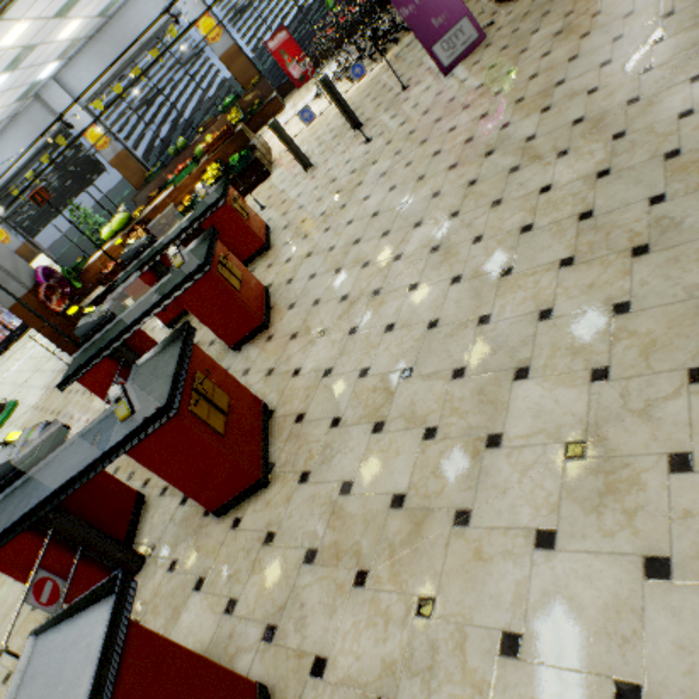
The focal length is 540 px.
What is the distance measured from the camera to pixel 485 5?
9.08 metres

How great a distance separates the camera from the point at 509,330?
336 centimetres

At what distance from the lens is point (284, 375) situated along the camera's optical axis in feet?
16.0

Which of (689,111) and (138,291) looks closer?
(689,111)

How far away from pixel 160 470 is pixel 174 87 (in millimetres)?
17085

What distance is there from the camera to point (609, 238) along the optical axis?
10.9 ft

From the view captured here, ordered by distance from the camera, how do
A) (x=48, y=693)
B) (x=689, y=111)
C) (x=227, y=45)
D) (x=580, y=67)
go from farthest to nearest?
(x=227, y=45)
(x=580, y=67)
(x=689, y=111)
(x=48, y=693)

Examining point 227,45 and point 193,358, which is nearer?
point 193,358

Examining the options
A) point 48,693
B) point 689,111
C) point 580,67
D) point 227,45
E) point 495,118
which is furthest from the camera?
point 227,45

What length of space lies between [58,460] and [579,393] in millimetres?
3624

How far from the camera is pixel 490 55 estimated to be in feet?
23.5

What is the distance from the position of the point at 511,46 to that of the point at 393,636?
23.0ft

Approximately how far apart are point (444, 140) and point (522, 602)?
5226 millimetres

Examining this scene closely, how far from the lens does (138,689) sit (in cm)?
215

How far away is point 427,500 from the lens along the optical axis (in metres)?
2.90

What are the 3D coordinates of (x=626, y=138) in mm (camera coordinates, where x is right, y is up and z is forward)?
(2007, 1533, 3908)

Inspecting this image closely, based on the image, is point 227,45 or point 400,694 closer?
point 400,694

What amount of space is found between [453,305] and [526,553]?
6.43ft

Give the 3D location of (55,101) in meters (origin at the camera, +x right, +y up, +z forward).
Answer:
(-9.34, 7.90, 16.98)

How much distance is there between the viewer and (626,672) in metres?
1.87

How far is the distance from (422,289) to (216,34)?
1609 cm

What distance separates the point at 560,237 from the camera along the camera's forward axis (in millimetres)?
3646

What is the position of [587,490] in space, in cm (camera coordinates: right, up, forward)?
(103, -61, 237)
